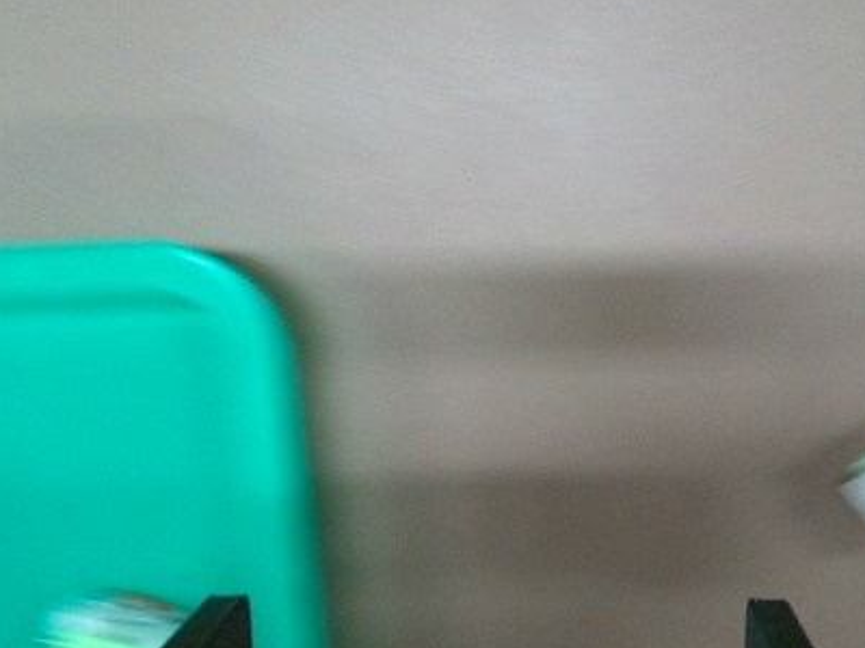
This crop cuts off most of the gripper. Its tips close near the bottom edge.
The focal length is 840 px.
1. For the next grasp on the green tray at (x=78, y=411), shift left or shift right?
Left
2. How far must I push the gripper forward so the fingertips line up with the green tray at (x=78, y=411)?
120 millimeters
